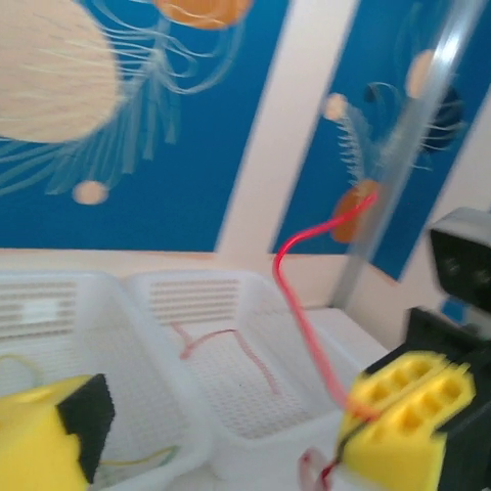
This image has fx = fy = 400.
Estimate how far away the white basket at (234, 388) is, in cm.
62.1
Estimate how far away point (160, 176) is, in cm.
59.8
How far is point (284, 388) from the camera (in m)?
0.64
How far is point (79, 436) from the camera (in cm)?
8.4
